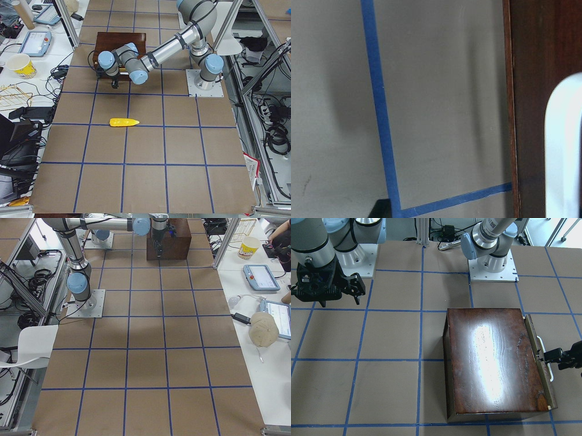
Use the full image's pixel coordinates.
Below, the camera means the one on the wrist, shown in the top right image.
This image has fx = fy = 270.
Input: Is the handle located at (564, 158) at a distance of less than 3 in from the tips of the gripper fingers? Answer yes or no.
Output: Yes.
